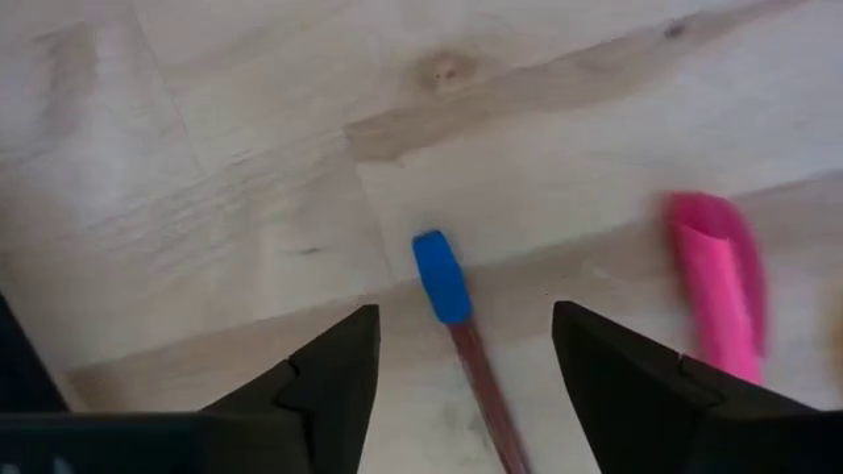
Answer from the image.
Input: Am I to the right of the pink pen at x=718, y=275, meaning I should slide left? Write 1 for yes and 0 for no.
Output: 0
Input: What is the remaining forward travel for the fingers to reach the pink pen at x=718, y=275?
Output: 17 millimetres.
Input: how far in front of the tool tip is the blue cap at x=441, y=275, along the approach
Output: 28 millimetres.
